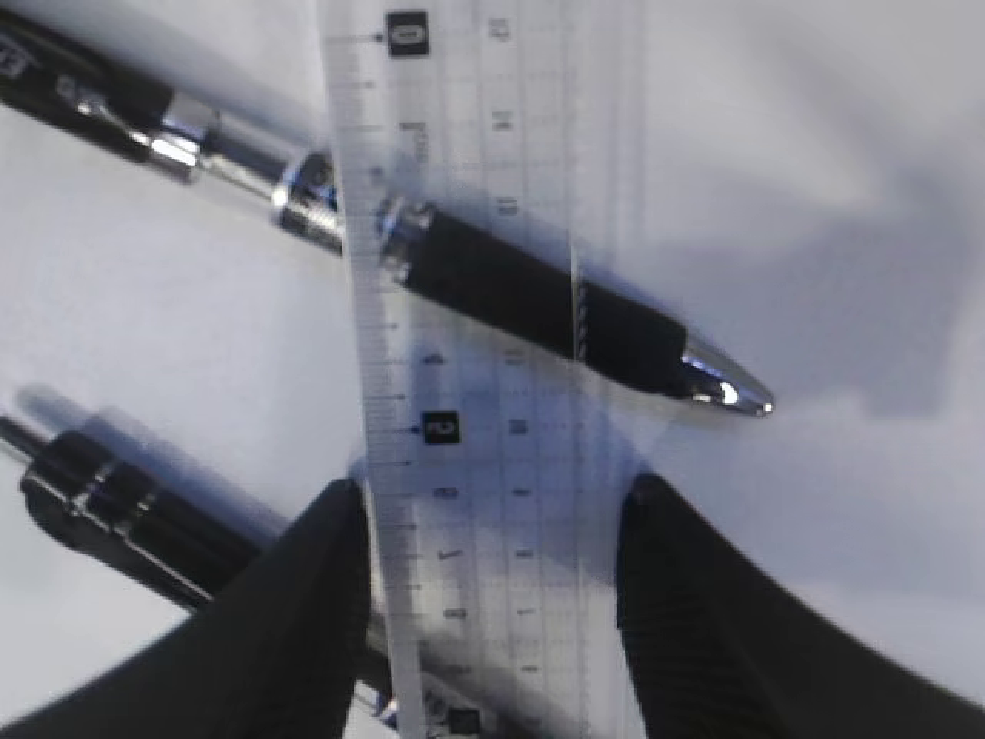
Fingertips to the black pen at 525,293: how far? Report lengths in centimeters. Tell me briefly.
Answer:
The gap between the jaw tips and the black pen at 525,293 is about 3.9 cm.
